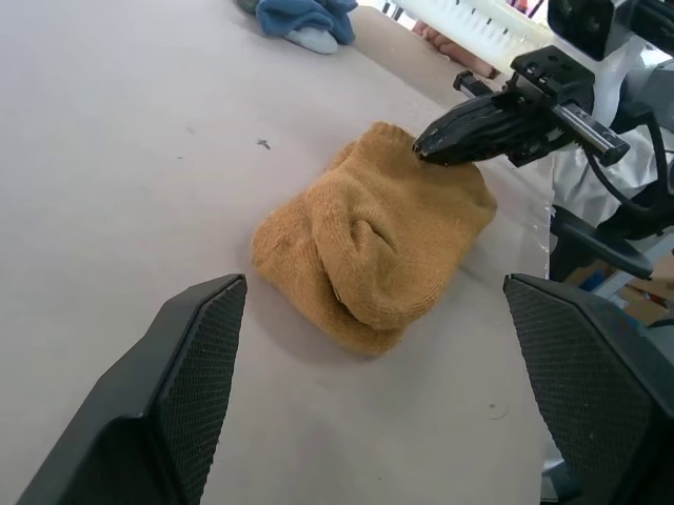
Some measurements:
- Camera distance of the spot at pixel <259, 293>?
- about 0.16 meters
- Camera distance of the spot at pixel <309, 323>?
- about 0.16 meters
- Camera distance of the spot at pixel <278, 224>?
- about 0.17 meters
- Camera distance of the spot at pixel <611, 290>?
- about 1.13 meters
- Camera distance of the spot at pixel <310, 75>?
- about 0.34 meters
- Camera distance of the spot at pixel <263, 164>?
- about 0.22 meters
